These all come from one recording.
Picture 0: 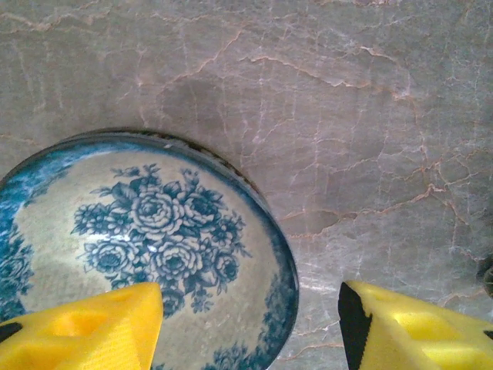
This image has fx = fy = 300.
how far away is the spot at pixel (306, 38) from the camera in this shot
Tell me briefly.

Maybe 6.5in.

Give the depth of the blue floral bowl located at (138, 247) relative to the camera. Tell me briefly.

That's 6.0in.

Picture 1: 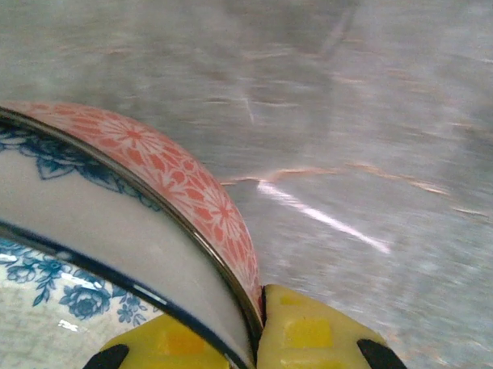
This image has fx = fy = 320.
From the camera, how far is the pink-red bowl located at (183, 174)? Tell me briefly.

The depth is 2.9in.

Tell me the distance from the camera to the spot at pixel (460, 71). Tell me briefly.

That's 4.2in.

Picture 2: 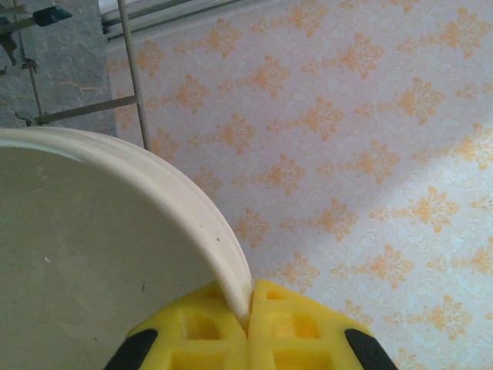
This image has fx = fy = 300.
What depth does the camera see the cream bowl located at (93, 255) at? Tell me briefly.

4.7in or so.

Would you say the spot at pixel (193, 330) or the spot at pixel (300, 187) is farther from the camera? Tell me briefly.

I think the spot at pixel (300, 187).

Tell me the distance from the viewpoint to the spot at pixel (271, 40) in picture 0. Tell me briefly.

6.4in, roughly.

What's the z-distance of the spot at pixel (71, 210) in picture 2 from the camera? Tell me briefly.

It's about 4.3in away.

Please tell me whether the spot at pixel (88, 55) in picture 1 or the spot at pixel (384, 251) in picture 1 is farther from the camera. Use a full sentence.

The spot at pixel (384, 251) in picture 1 is the farther one.

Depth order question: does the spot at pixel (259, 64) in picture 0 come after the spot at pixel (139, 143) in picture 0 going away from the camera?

yes

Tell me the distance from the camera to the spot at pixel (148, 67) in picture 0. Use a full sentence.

The camera is 6.1in from the spot at pixel (148, 67) in picture 0.

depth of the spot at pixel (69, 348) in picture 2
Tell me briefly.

4.8in, roughly.

